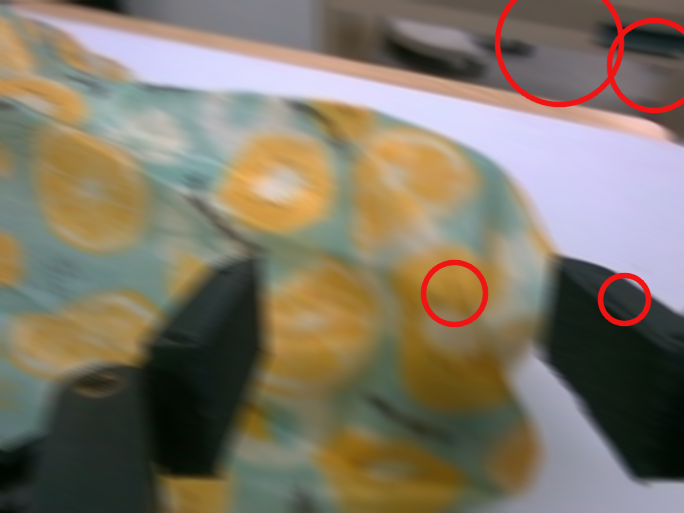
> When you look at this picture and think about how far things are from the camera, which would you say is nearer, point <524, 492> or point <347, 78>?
point <524, 492>
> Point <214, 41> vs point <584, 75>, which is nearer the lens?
point <214, 41>
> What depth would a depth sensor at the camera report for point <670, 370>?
2.5 in
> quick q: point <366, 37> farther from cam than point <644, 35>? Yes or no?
yes
